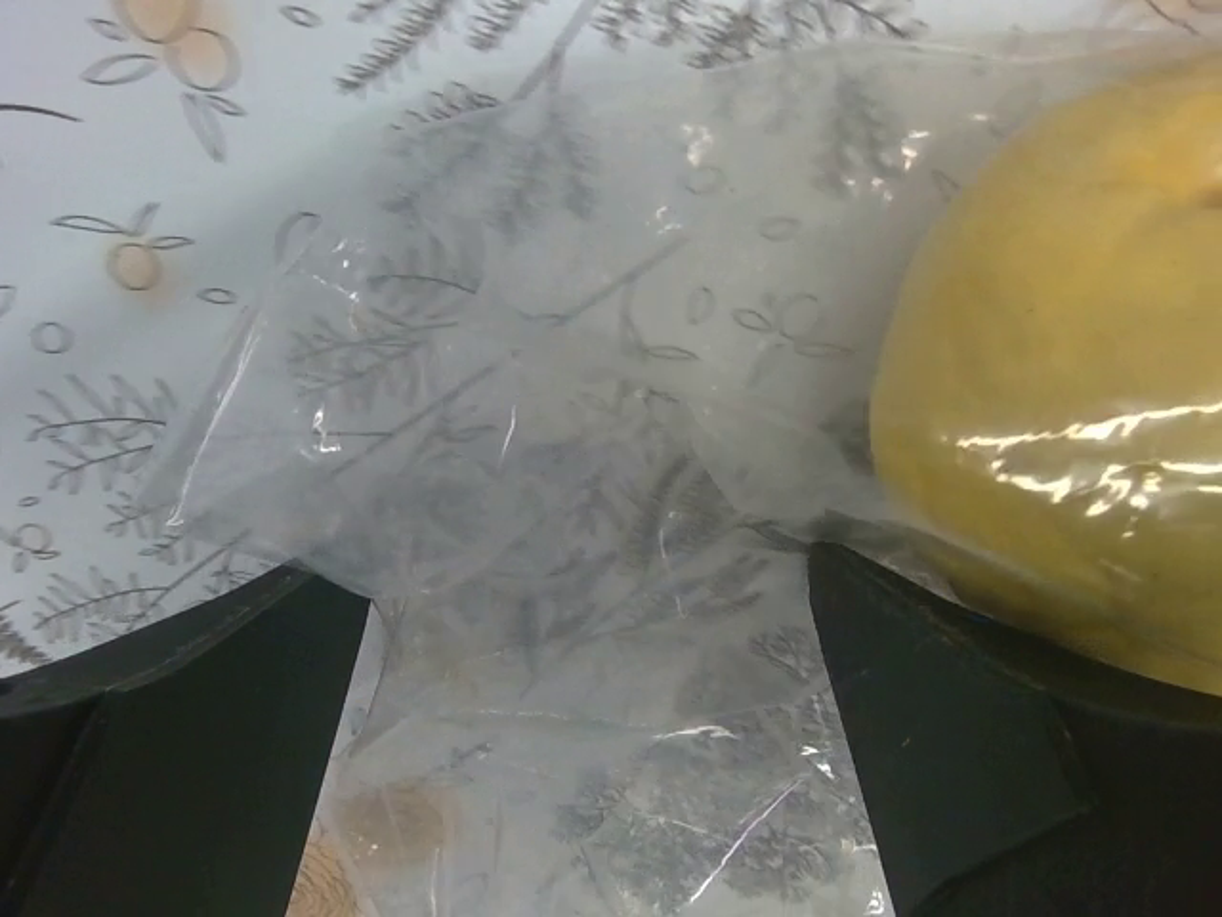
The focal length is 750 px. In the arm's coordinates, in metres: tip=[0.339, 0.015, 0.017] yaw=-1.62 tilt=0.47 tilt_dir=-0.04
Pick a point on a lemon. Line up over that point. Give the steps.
Lemon: at (1051, 383)
Spot straight below the gripper: (589, 550)
Error right in the picture: about 0.057 m
Error up in the picture: about 0.050 m
Picture right, in the arm's axes = (cos(yaw), sin(yaw)) = (cos(-1.62), sin(-1.62)) = (-0.049, -0.999)
Picture up, in the arm's axes = (-sin(yaw), cos(yaw)) = (0.999, -0.049)
Move = error right * picture right + error up * picture up = 0.057 * (-0.049, -0.999) + 0.050 * (0.999, -0.049) = (0.047, -0.059) m
Target = tip + move = (0.339, 0.015) + (0.047, -0.059) = (0.386, -0.044) m
Length of the move = sqrt(0.047^2 + (-0.059)^2) = 0.075 m
Lined up to begin with (within 0.02 m)? 0.075 >= 0.02, so no
